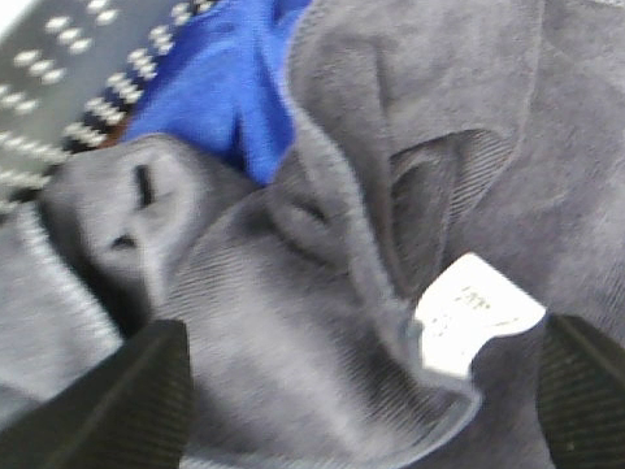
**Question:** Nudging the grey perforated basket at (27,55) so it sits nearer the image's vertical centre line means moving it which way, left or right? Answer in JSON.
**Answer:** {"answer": "right"}

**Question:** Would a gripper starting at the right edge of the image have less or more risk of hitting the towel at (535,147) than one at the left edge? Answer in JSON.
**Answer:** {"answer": "more"}

